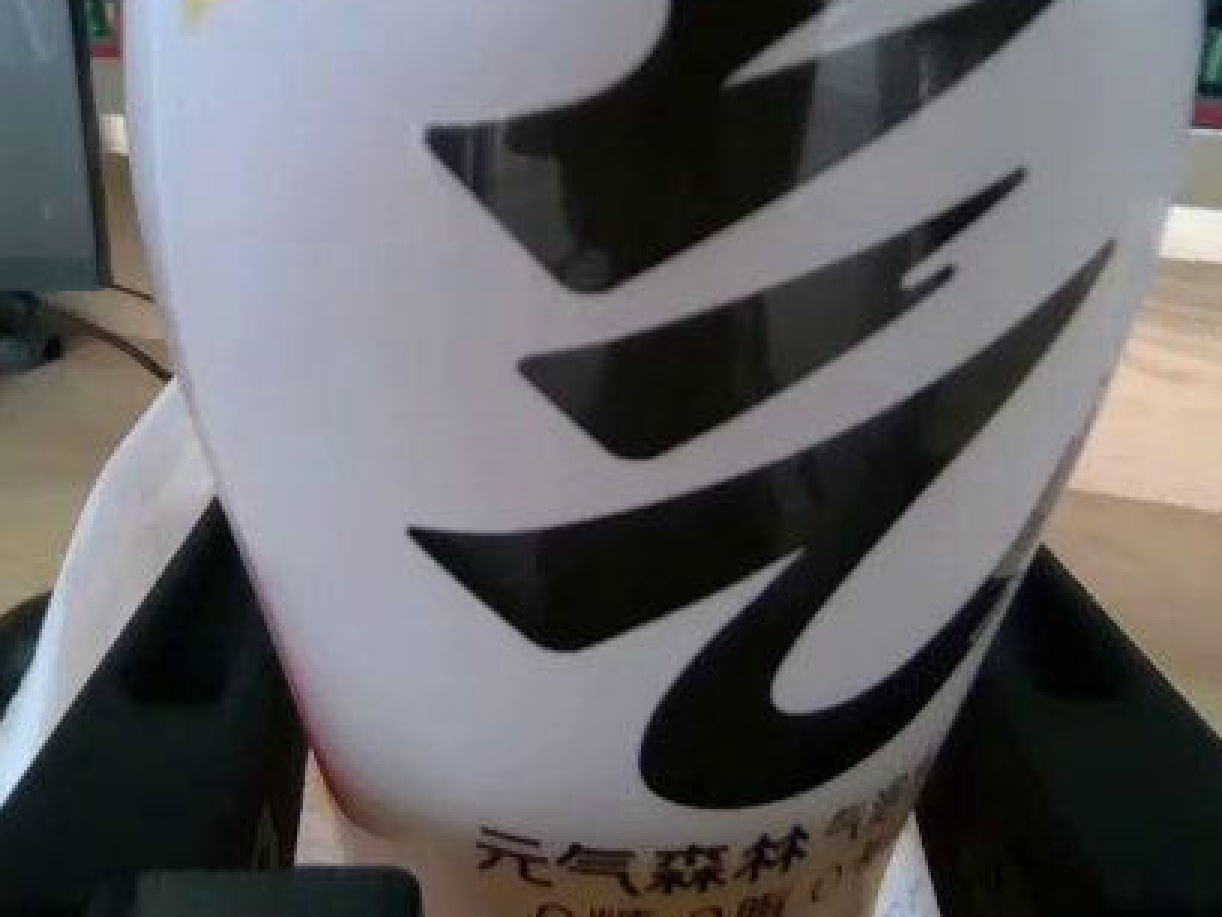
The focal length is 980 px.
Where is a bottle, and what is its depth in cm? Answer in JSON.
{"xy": [639, 382], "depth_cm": 5.4}
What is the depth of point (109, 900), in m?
0.061
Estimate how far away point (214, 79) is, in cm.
5.2
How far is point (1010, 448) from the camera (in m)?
0.061
